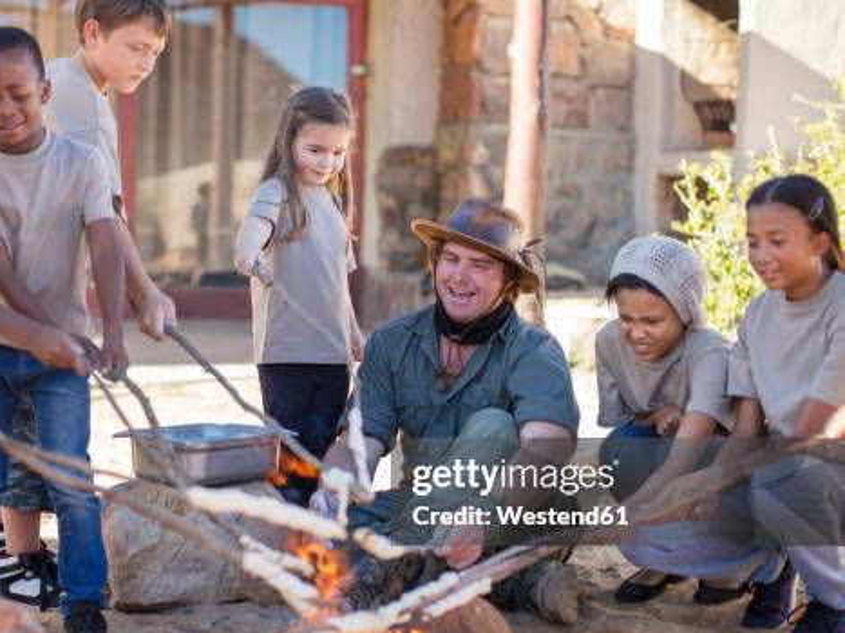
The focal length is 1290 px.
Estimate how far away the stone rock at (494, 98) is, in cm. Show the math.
Edges: (496, 75), (493, 122)
True size ≈ 31.7 cm
Apparent size = √((496 − 493)² + (122 − 75)²) = 47 px
Depth = focal length × true size ÷ apparent size = 1290 × 31.7 ÷ 47 = 870.1 cm
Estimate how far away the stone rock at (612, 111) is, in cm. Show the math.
Edges: (587, 108), (632, 108)
True size ≈ 30.9 cm
Apparent size = 632 − 587 = 45 px
Depth = focal length × true size ÷ apparent size = 1290 × 30.9 ÷ 45 = 885.8 cm
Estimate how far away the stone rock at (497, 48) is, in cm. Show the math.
Edges: (496, 16), (493, 73)
True size ≈ 38.2 cm
Apparent size = √((496 − 493)² + (73 − 16)²) = 57 px
Depth = focal length × true size ÷ apparent size = 1290 × 38.2 ÷ 57 = 864.5 cm
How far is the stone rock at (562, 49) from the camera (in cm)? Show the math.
Edges: (565, 21), (565, 76)
True size ≈ 36.7 cm
Apparent size = 76 − 21 = 55 px
Depth = focal length × true size ÷ apparent size = 1290 × 36.7 ÷ 55 = 860.8 cm
